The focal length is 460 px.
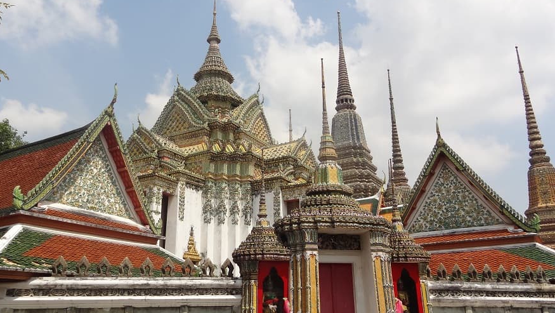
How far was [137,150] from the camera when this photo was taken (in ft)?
69.7

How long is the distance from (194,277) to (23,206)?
367cm

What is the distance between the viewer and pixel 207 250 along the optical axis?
20.4 m

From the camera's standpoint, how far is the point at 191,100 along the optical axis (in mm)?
24297

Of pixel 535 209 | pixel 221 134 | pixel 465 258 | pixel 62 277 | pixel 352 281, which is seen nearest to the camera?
pixel 62 277

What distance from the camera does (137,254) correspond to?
9.81m

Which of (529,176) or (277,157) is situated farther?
(277,157)

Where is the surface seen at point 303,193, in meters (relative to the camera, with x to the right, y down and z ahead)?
(1.22, 1.76, 21.59)

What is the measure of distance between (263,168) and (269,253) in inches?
628

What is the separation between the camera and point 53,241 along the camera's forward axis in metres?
8.31

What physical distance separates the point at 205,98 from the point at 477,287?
1964cm

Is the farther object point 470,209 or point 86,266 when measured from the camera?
point 470,209

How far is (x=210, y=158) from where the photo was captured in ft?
71.2

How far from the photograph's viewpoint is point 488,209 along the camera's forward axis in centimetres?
1183

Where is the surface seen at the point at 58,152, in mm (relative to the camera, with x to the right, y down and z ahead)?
(-5037, -102, 10407)

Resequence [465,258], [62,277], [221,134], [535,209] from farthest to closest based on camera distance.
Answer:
[221,134], [535,209], [465,258], [62,277]

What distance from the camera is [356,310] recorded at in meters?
7.95

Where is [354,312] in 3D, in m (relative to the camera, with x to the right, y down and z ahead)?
(1.33, 2.71, 7.97)

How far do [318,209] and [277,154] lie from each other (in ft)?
53.3

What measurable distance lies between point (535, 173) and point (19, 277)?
55.5ft

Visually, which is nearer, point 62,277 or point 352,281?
point 62,277

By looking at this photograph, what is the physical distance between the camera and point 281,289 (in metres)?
7.54

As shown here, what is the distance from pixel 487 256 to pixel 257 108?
56.9 ft
